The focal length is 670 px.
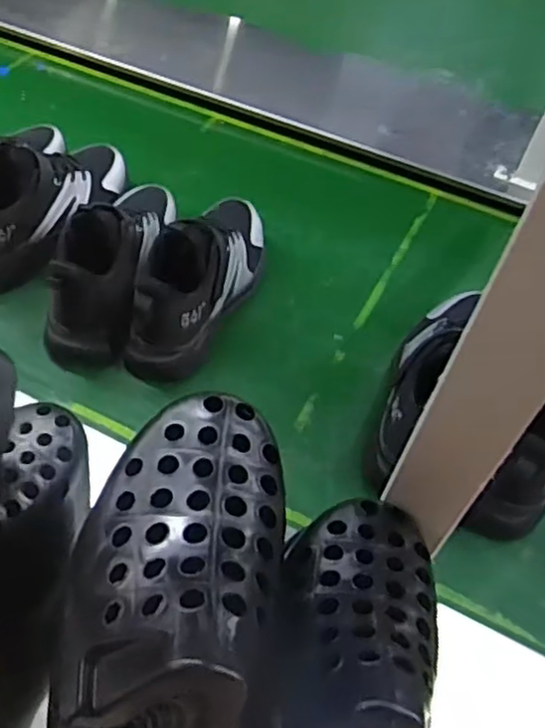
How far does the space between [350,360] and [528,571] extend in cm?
26.0

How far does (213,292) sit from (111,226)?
120mm

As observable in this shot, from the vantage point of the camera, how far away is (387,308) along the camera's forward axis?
78.3 centimetres

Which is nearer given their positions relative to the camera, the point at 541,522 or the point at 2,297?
the point at 541,522

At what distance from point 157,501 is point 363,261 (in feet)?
1.882

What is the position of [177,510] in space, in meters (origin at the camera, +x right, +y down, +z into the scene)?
(-0.042, 0.064, 0.291)

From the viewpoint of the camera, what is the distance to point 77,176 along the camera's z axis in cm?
77.8

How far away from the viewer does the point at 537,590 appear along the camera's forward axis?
590 millimetres

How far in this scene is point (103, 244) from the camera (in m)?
0.659

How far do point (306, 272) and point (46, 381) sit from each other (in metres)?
0.332

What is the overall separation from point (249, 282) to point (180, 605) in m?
0.538

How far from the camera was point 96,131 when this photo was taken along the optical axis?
0.988 metres

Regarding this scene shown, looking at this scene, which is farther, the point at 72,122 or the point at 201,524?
the point at 72,122

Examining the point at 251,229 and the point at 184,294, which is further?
the point at 251,229

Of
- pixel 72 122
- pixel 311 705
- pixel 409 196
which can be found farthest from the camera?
pixel 72 122

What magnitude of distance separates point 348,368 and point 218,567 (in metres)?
0.458

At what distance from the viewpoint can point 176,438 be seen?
315mm

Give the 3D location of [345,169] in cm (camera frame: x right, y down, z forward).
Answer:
(10.0, -27.0, 94.6)

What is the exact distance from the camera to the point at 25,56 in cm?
107.0

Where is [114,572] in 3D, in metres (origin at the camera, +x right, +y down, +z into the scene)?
(-0.066, 0.087, 0.275)

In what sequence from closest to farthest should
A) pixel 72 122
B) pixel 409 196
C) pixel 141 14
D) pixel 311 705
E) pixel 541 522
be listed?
pixel 311 705
pixel 541 522
pixel 409 196
pixel 72 122
pixel 141 14

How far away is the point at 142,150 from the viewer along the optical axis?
97.5cm

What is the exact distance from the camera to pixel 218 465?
30.8 centimetres
